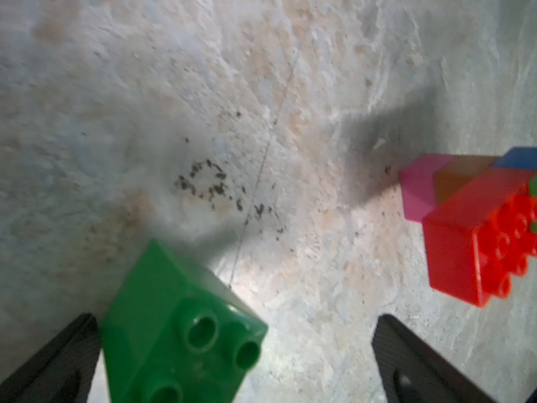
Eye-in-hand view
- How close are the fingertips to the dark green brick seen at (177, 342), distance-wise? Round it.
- Around 1 in, I'd say.
